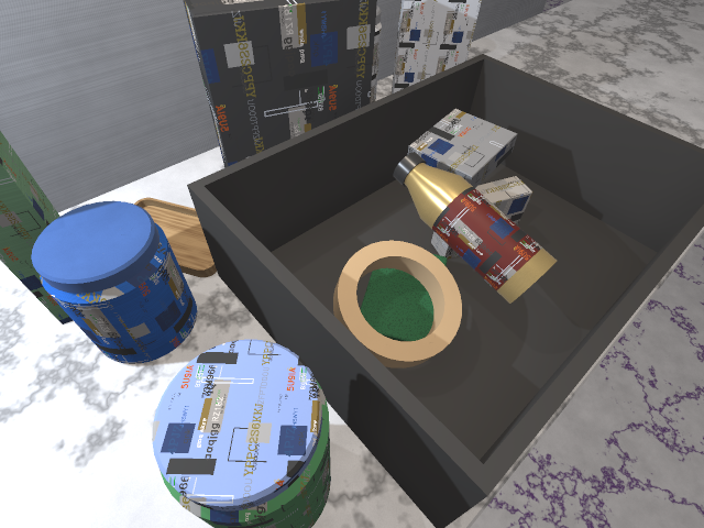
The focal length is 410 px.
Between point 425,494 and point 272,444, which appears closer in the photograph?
point 272,444

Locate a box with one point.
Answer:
(464, 146)

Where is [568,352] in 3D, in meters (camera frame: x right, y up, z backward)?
(0.200, -0.082, -0.380)

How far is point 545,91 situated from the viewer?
1.542ft

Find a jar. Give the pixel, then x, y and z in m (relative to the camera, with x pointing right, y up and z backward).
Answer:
[117, 279], at (-0.162, -0.011, -0.284)

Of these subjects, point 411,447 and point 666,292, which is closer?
point 411,447

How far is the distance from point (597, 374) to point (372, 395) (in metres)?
1.166

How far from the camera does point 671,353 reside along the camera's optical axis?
1216mm

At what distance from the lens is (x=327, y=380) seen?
31.1 cm

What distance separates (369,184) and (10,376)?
0.395 m

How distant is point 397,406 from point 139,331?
0.218m

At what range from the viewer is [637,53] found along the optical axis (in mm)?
818

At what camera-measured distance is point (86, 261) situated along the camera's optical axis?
0.284 meters

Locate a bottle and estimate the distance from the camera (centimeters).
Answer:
(474,228), 33.7 centimeters

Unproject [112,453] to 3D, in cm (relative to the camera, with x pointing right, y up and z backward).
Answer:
(-18.3, -14.5, -31.5)

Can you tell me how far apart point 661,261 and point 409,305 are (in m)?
0.193

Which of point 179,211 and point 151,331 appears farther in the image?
point 179,211

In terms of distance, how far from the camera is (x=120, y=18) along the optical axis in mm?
631

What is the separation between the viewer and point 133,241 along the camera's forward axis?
0.974ft

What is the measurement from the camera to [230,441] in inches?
7.40
